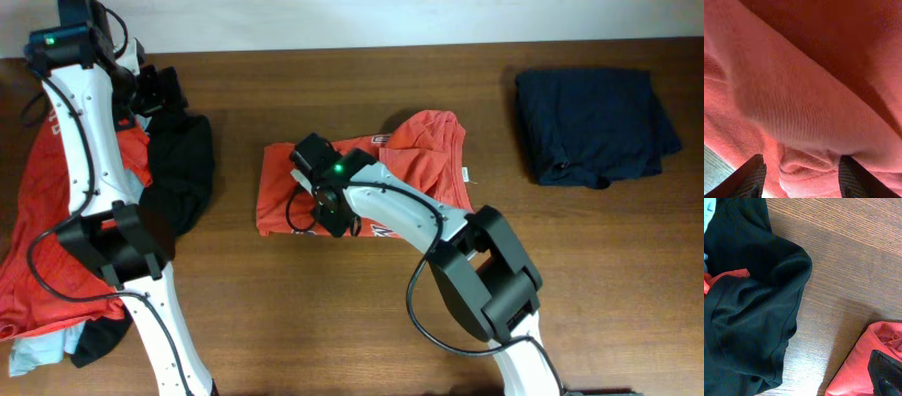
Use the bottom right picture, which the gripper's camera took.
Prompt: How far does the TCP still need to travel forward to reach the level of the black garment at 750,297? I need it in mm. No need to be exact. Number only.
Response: 98

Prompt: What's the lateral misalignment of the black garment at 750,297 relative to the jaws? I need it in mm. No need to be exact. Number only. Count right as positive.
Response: -34

